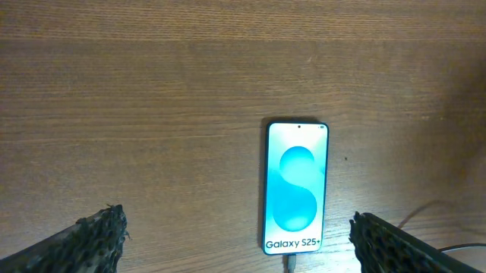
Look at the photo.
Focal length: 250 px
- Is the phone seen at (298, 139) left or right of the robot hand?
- Right.
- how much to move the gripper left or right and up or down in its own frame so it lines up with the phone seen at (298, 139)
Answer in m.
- Right by 0.064 metres / down by 0.057 metres.
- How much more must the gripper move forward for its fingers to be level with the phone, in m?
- Roughly 0.186 metres.
